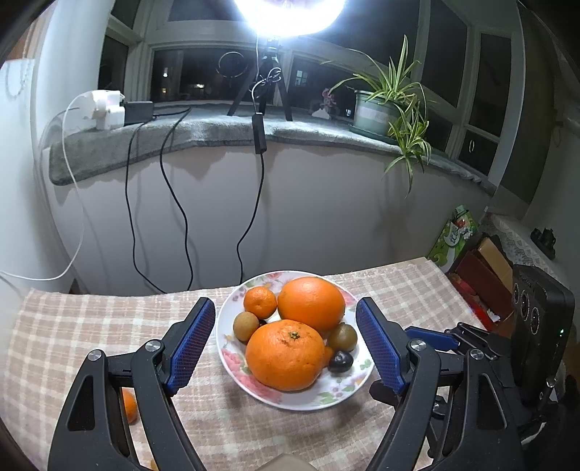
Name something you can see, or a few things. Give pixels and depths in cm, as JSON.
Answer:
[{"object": "green box", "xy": [455, 232], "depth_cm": 65.4}]

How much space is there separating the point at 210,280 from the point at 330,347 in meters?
0.371

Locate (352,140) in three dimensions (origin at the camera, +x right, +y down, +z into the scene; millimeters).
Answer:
(135, -200, 398)

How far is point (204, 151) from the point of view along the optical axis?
0.336 m

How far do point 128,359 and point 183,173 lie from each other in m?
0.348

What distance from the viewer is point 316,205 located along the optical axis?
0.477 meters

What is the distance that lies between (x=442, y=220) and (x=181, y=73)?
1319mm

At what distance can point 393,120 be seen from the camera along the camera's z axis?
0.434 meters

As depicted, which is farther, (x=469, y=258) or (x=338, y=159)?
(x=469, y=258)

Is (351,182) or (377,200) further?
(377,200)

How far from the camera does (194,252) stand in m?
0.452

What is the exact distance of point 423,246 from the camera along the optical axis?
73.5 cm

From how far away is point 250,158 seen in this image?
37.0 cm

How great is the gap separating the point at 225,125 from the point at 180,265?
0.311 meters

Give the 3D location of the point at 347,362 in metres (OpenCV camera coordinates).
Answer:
(0.063, 0.124, 0.197)

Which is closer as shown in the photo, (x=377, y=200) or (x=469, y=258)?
(x=377, y=200)

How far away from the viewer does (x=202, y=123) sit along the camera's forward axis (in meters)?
0.303

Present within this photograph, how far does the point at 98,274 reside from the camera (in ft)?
1.279
